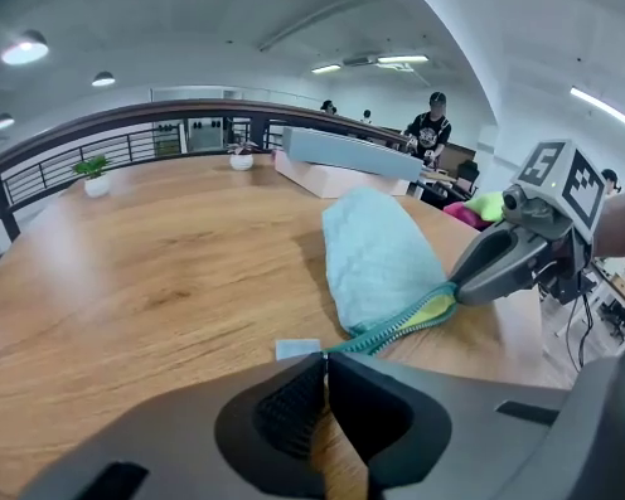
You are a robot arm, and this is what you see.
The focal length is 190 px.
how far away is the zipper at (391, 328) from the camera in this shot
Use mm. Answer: 132 mm
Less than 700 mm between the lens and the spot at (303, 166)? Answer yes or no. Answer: yes
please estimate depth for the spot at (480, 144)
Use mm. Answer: 2959 mm
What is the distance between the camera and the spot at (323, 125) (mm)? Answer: 993 mm
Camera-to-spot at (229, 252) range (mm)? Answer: 198 mm
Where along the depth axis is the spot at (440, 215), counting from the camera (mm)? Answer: 448 mm
